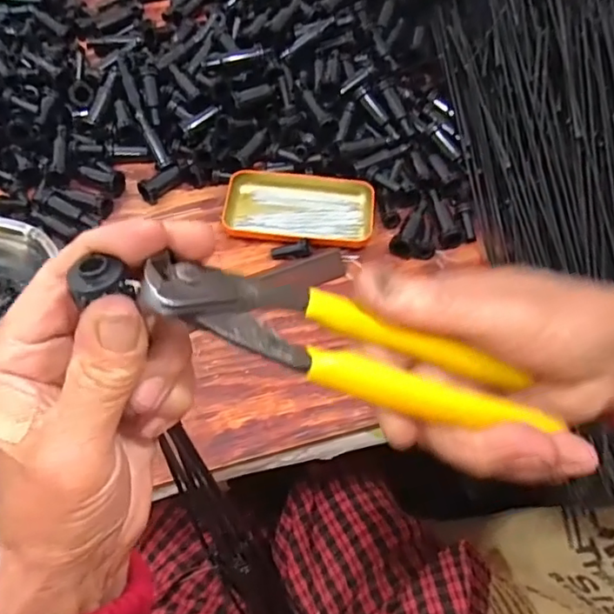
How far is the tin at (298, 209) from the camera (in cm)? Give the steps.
Edges: (223, 202), (374, 216)
Physical span across the view ≈ 15.0 cm
Span in pixels = √((374 - 223)² + (216 - 202)²) = 152 px
Focal length ≈ 570 px
Depth = focal length · physical span / span in pixels = 570 · 15.0 / 152 = 56.2 cm
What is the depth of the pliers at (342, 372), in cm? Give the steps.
Edges: (146, 261), (552, 433)
Physical span across the view ≈ 16.0 cm
Span in pixels = √((552 - 146)² + (433 - 261)²) = 441 px
Depth = focal length · physical span / span in pixels = 570 · 16.0 / 441 = 20.7 cm
